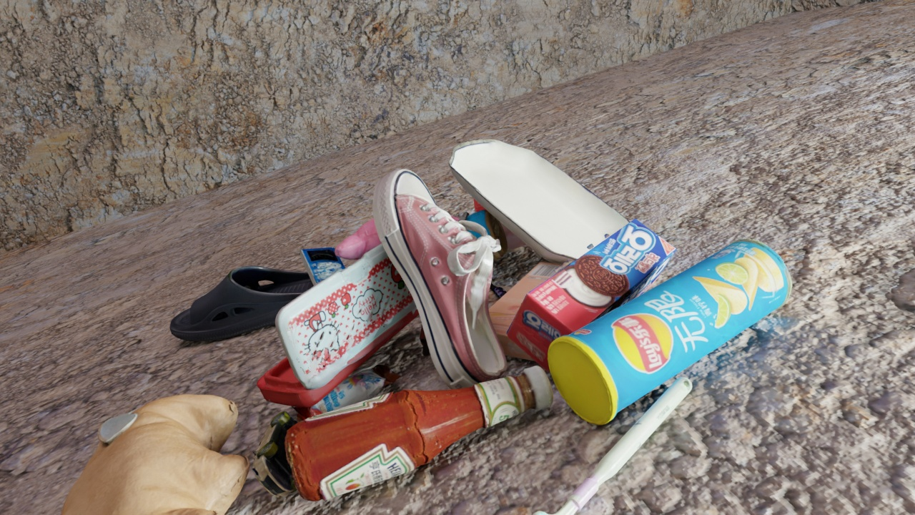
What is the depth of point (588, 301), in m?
0.593
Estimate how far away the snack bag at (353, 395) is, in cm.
62.0
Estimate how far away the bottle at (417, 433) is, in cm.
50.9
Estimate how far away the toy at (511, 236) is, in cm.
91.5
